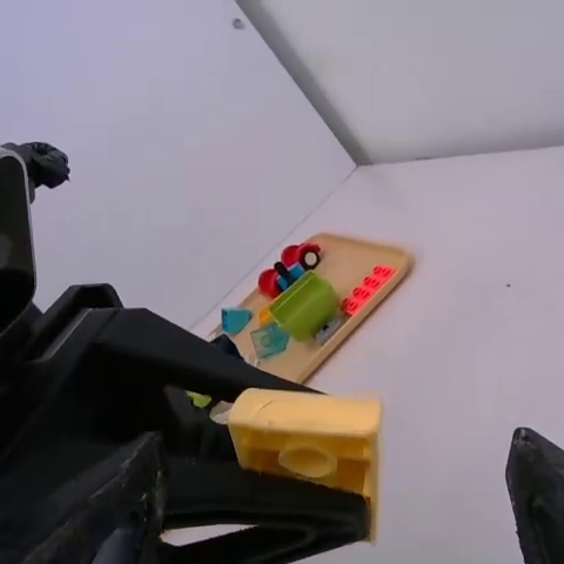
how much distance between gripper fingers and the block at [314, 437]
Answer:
about 0.6 cm
